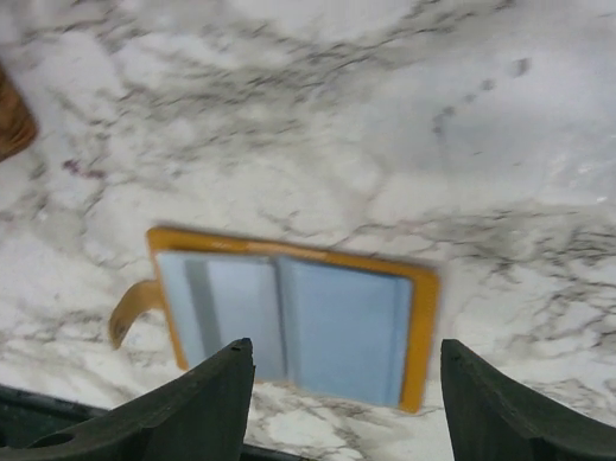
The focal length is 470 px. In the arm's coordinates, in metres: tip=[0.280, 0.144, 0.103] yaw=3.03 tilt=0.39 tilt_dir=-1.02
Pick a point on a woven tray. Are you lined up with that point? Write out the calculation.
Woven tray: pixel (7, 123)
Spot straight below the gripper: (397, 229)
Gap right in the image: about -0.193 m
Gap up in the image: about 0.047 m
Image right, in the arm's axes = (cos(yaw), sin(yaw)) = (cos(3.03), sin(3.03)) = (-0.994, 0.111)
Image up, in the arm's axes = (-sin(yaw), cos(yaw)) = (-0.111, -0.994)
Move = gap right * image right + gap up * image up = -0.193 * (-0.994, 0.111) + 0.047 * (-0.111, -0.994) = (0.187, -0.068) m
Goal = tip + move = (0.280, 0.144) + (0.187, -0.068) = (0.467, 0.076) m
Length of the move = sqrt(0.187^2 + (-0.068)^2) = 0.199 m
Lined up (within 0.02 m)? 0.199 >= 0.02, so no
